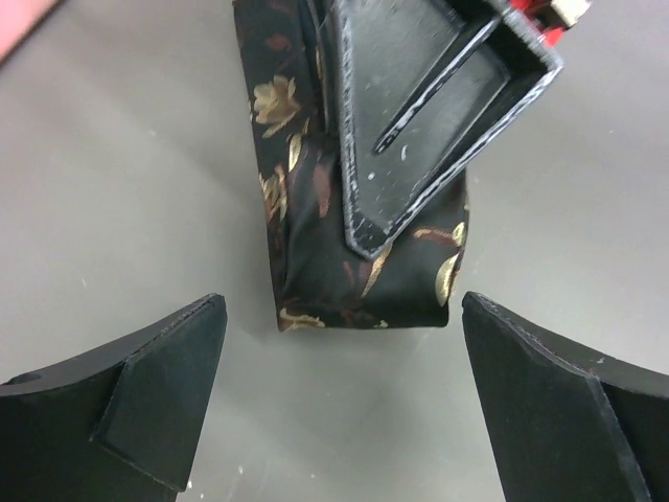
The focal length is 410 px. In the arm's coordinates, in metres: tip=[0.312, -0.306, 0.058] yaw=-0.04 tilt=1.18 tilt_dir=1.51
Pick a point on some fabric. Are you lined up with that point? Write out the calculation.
Fabric: at (326, 287)
Going straight down, the gripper lands at: (342, 304)
Gap right in the image ~ -0.005 m
Gap up in the image ~ 0.005 m
Image right, in the arm's axes = (cos(yaw), sin(yaw)) = (cos(-0.04), sin(-0.04)) = (0.999, -0.040)
Image up, in the arm's axes = (-sin(yaw), cos(yaw)) = (0.040, 0.999)
Move = gap right * image right + gap up * image up = -0.005 * (0.999, -0.040) + 0.005 * (0.040, 0.999) = (-0.005, 0.005) m
Goal = tip + move = (0.312, -0.306) + (-0.005, 0.005) = (0.307, -0.301) m
Distance to move = sqrt((-0.005)**2 + 0.005**2) = 0.007 m
Lined up (within 0.02 m)? 0.007 < 0.02, so yes
